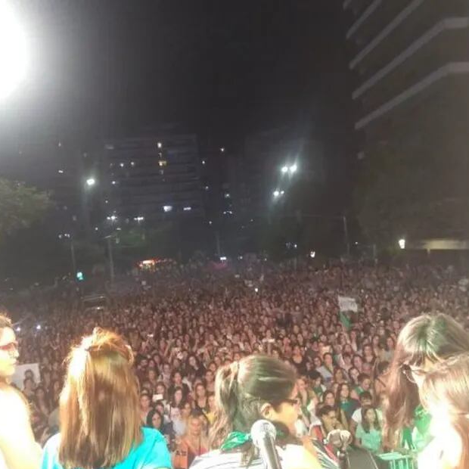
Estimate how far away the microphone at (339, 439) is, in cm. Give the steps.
Edges: (324, 439), (351, 439)
Physical span parallel to the image plane ≈ 9.2 cm
Span in pixels = 351 − 324 = 27 px
Focal length ≈ 580 px
Distance = focal length × physical span / span in pixels = 580 × 9.2 / 27 = 197.6 cm
